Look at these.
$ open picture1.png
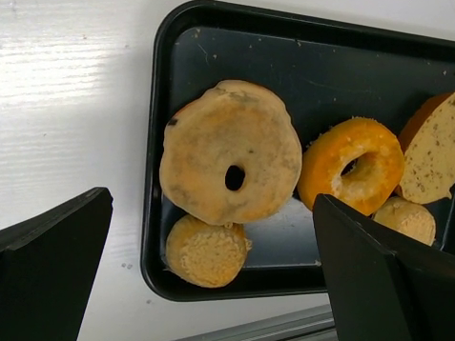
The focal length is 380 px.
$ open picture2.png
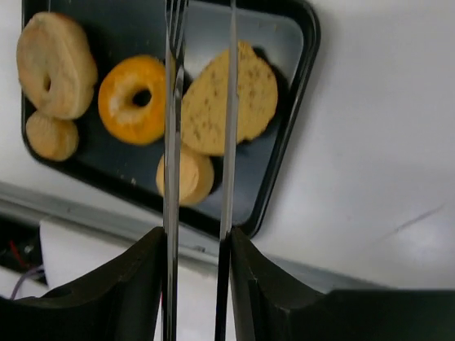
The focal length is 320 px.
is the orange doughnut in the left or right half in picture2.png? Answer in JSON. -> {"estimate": "left"}
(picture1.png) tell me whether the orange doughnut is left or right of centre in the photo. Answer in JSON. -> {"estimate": "right"}
